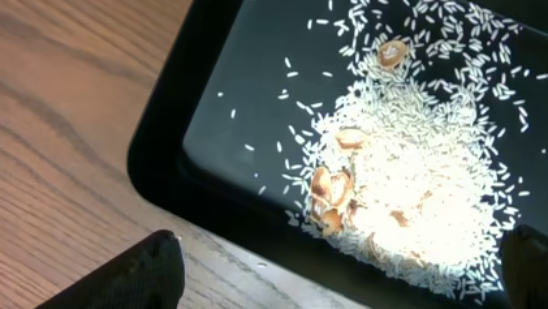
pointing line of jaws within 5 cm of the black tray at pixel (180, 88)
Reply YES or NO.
NO
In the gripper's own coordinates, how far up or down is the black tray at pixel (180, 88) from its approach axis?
down: 3 cm
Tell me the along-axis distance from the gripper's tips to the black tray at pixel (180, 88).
approximately 15 cm
